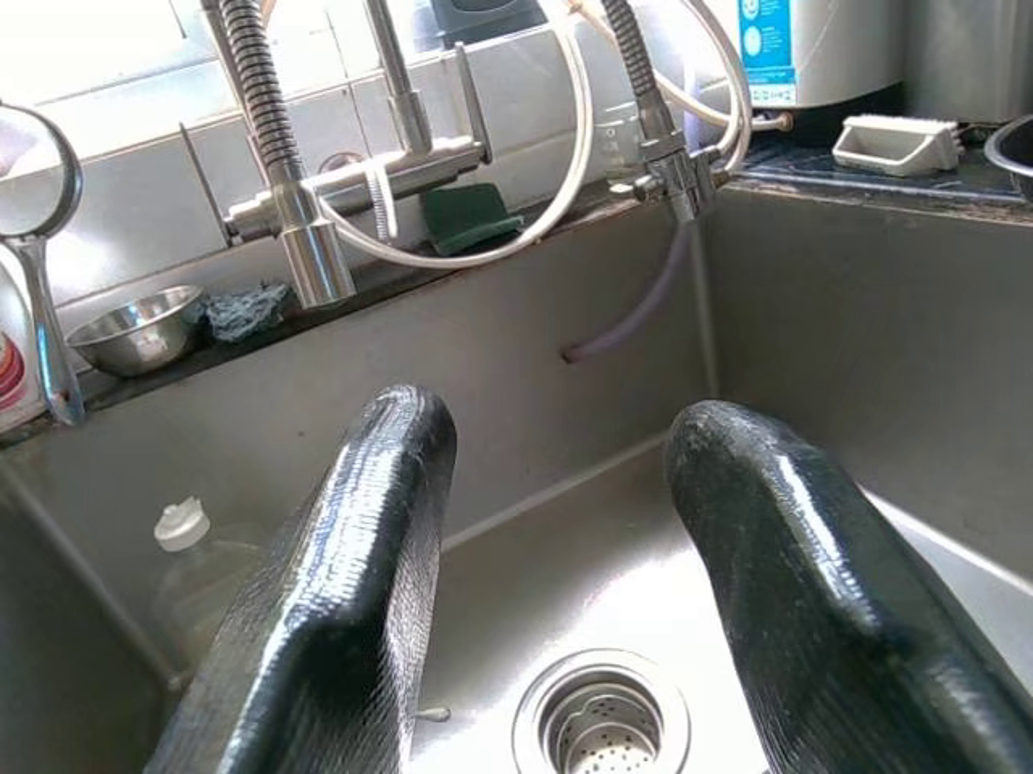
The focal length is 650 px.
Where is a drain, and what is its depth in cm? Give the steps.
Pixel: (601, 713)
Opposite edges: (518, 711), (686, 711)
Apparent span = 686 - 518 = 168 px
Actual span ≈ 10.6 cm
Distance = focal length * actual span / apparent span = 650 * 10.6 / 168 = 41.0 cm
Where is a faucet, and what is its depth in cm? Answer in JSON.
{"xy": [284, 210], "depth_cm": 25.5}
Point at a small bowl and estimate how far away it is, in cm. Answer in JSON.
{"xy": [146, 334], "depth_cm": 40.2}
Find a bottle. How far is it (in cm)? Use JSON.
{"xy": [213, 563], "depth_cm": 39.7}
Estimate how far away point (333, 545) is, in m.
0.060
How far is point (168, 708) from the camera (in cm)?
45.8
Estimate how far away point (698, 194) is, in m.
0.387
